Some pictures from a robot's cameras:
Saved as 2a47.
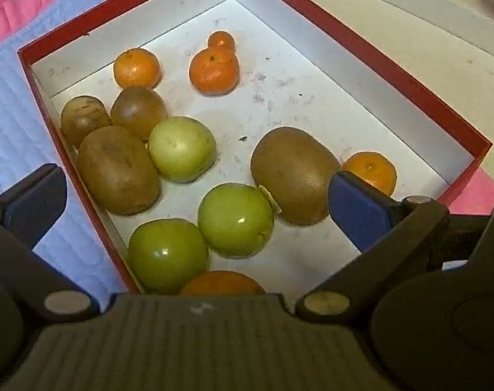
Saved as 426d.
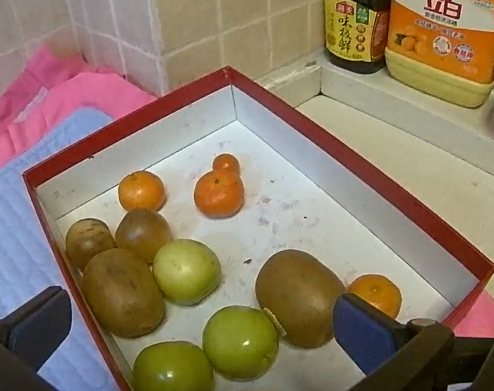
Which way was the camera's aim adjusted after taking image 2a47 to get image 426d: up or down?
up

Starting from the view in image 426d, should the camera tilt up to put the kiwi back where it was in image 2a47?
no

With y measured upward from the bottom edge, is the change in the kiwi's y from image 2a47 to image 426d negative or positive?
negative

